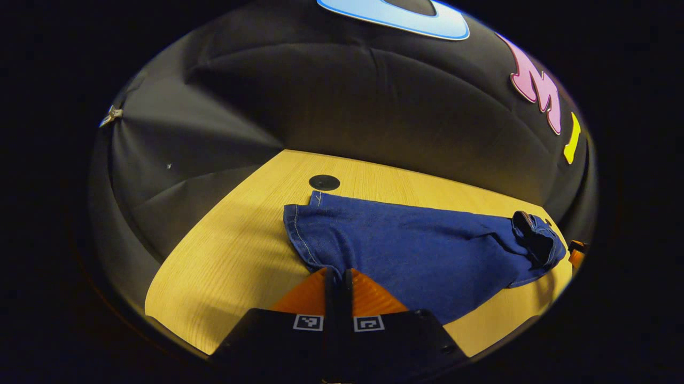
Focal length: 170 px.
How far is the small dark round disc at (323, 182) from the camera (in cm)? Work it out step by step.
Actual span: about 5.0 cm
Opposite edges: (309, 182), (339, 182)
Span in the image = 339 - 309 = 30 px
Distance = focal length * actual span / span in the image = 170 * 5.0 / 30 = 28.3 cm
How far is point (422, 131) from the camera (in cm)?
25.7
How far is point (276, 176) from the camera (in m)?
0.27
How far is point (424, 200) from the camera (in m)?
0.27
